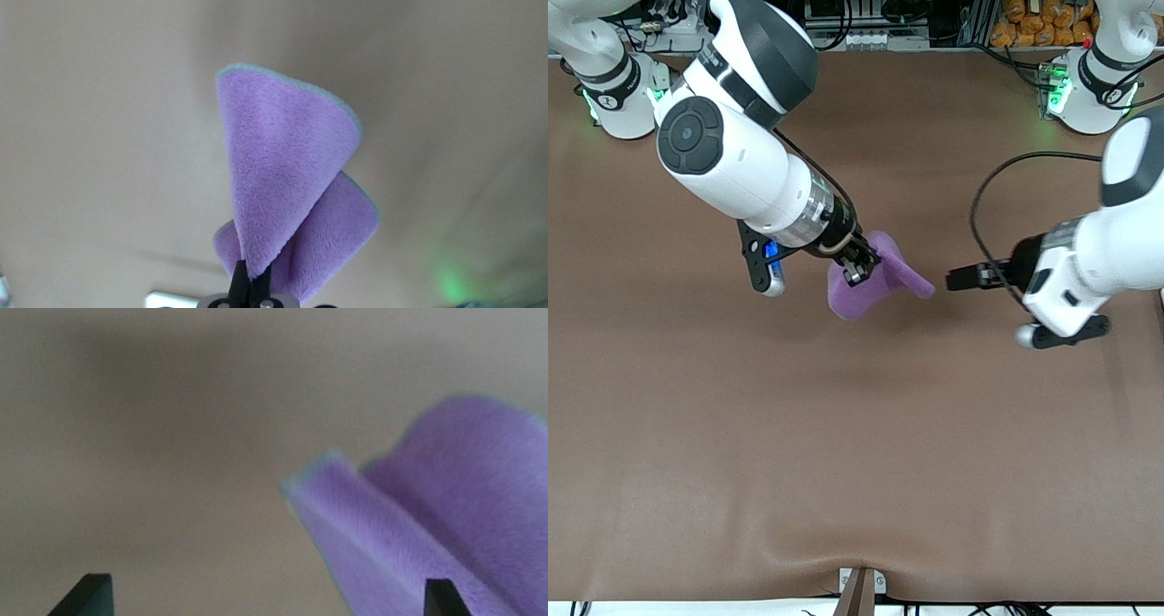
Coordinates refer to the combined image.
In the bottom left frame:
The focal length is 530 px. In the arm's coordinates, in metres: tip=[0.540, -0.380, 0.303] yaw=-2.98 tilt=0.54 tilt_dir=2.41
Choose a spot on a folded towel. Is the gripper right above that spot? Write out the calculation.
Folded towel: pixel (477, 510)
Going straight down, the gripper lands at: (152, 318)
Error right in the picture ≈ 0.122 m
Error up in the picture ≈ -0.039 m
Picture right, in the arm's axes = (cos(yaw), sin(yaw)) = (cos(-2.98), sin(-2.98)) = (-0.987, -0.161)
Picture up, in the arm's axes = (-sin(yaw), cos(yaw)) = (0.161, -0.987)
Move = error right × picture right + error up × picture up = 0.122 × (-0.987, -0.161) + (-0.039) × (0.161, -0.987) = (-0.127, 0.019) m
New position = tip + move = (0.540, -0.380) + (-0.127, 0.019) = (0.413, -0.361) m
Length of the move = √((-0.127)² + 0.019²) = 0.128 m
Lined up (within 0.02 m)? 0.128 ≥ 0.02, so no
